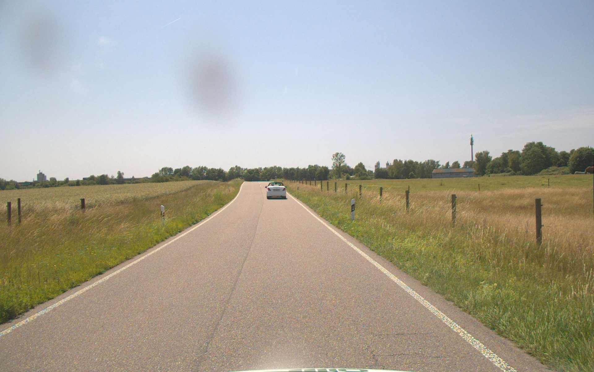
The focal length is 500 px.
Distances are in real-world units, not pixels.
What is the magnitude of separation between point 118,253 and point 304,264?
502 centimetres

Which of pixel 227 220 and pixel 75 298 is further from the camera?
pixel 227 220

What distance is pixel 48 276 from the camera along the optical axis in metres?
8.74

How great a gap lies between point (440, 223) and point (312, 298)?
9.59 m

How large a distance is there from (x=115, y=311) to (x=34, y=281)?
225 centimetres

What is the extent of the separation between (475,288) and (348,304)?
71.0 inches

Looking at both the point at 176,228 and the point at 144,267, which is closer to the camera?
the point at 144,267

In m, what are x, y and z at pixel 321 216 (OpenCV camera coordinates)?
(0.95, 1.55, 24.24)

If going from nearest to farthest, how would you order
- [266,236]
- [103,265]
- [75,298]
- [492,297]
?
[492,297] → [75,298] → [103,265] → [266,236]

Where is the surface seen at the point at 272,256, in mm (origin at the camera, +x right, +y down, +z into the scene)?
(-634, 1524, 10890)

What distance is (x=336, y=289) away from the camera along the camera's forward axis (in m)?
7.49

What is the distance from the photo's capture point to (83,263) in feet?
33.7

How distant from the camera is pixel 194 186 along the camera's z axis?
225 ft

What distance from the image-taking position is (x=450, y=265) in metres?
8.23

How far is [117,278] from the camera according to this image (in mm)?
9232

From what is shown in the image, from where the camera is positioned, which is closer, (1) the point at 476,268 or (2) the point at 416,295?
(2) the point at 416,295

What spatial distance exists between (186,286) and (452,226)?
31.9ft

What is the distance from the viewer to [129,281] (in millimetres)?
8904

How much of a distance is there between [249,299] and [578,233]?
32.6ft

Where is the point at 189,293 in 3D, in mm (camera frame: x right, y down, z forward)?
(-1665, 1553, 7405)

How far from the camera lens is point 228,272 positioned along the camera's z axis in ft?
29.3

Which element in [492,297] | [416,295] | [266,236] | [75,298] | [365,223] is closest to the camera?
[492,297]

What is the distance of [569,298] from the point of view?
694 centimetres
